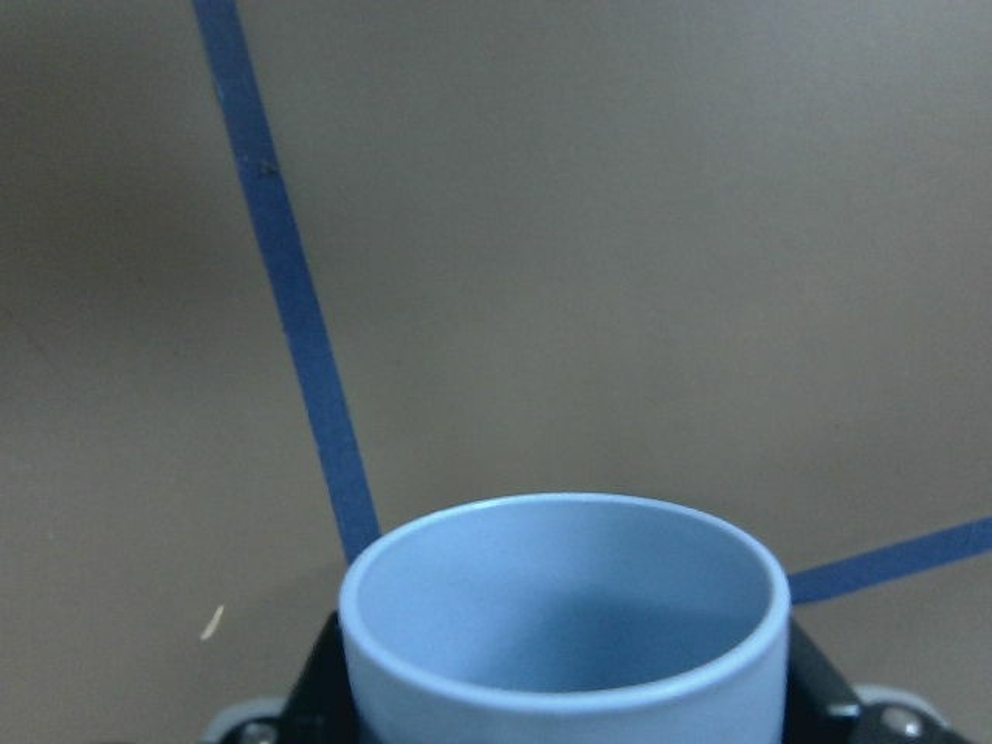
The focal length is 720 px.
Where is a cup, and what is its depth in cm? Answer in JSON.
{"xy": [543, 619], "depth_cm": 15.9}
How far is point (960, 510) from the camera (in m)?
0.201
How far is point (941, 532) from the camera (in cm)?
20.1
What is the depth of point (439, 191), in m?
0.182
